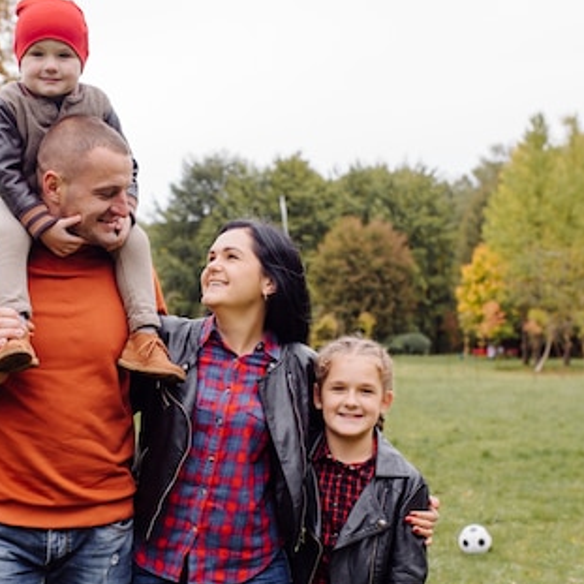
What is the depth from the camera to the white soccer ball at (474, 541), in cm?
744.1
